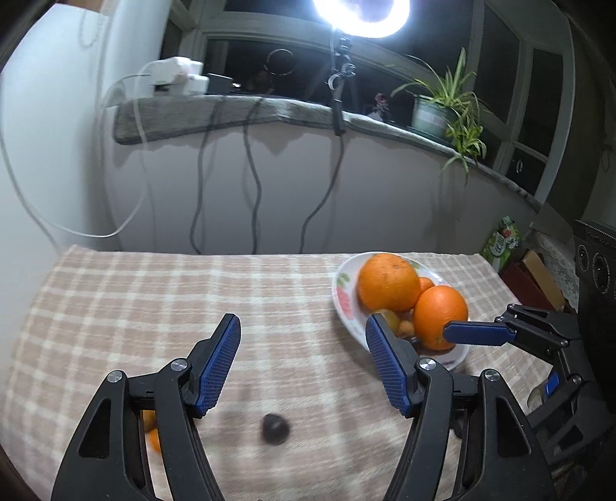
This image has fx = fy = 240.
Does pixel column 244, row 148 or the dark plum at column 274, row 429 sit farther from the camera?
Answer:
Pixel column 244, row 148
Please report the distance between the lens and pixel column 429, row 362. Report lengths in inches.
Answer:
Approximately 3.0 in
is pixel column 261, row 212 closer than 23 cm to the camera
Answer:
No
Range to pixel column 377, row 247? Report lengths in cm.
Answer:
Approximately 60.5 cm
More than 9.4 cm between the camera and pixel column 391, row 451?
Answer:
Yes
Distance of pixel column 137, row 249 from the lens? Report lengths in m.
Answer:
Approximately 0.447 m
